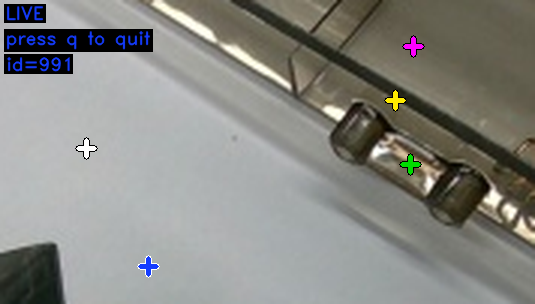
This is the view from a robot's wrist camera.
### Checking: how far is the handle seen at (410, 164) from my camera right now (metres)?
0.137 m

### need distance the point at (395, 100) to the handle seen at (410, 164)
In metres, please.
0.014 m

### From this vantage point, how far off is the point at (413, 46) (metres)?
0.171 m

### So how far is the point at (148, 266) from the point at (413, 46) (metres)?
0.087 m

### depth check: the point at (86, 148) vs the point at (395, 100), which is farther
the point at (86, 148)

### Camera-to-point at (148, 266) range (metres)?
0.150 m

